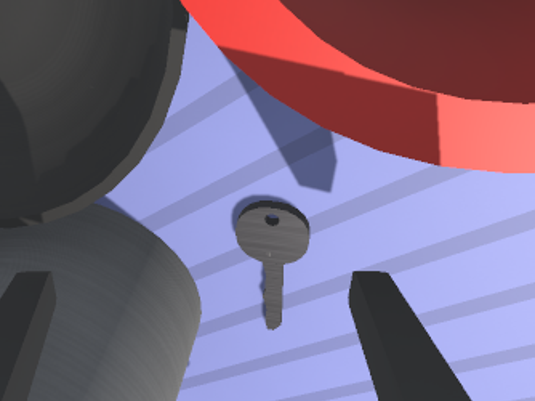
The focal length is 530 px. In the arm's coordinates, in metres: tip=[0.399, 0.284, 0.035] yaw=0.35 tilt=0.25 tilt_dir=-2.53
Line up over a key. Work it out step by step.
Key: at (273, 246)
Spot straight below the gripper: (229, 200)
Gap right in the image ≈ 0.014 m
Gap up in the image ≈ -0.011 m
Image right, in the arm's axes = (cos(yaw), sin(yaw)) = (cos(0.35), sin(0.35)) = (0.939, 0.343)
Image up, in the arm's axes = (-sin(yaw), cos(yaw)) = (-0.343, 0.939)
Move = gap right × image right + gap up × image up = 0.014 × (0.939, 0.343) + (-0.011) × (-0.343, 0.939) = (0.017, -0.006) m
Target = tip + move = (0.399, 0.284) + (0.017, -0.006) = (0.416, 0.278) m
Distance to move = √(0.017² + (-0.006)²) = 0.018 m
Lined up before moving (within 0.02 m)? 0.018 < 0.02, so yes
